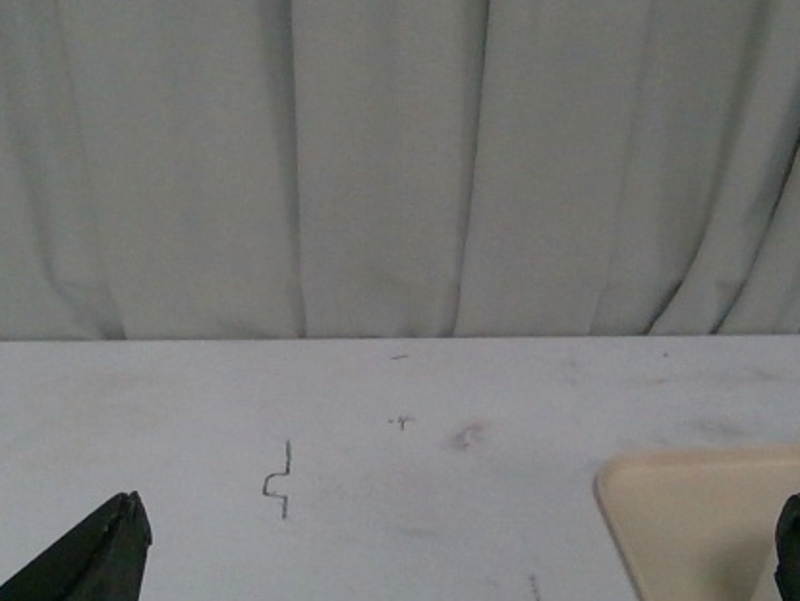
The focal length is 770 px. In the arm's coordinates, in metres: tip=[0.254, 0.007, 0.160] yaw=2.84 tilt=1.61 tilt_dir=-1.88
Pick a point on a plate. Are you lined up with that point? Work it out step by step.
Plate: pixel (688, 518)
Spot straight below the gripper: below the image
Offset right in the image ≈ 0.180 m
Offset up in the image ≈ 0.266 m
Image right, in the arm's axes = (cos(yaw), sin(yaw)) = (cos(2.84), sin(2.84)) = (-0.955, 0.297)
Image up, in the arm's axes = (-sin(yaw), cos(yaw)) = (-0.297, -0.955)
Move = offset right * image right + offset up * image up = 0.180 * (-0.955, 0.297) + 0.266 * (-0.297, -0.955) = (-0.251, -0.201) m
Goal = tip + move = (0.254, 0.007) + (-0.251, -0.201) = (0.003, -0.194) m
Length of the move = sqrt((-0.251)^2 + (-0.201)^2) = 0.322 m
Lined up (within 0.02 m)? 0.322 >= 0.02, so no
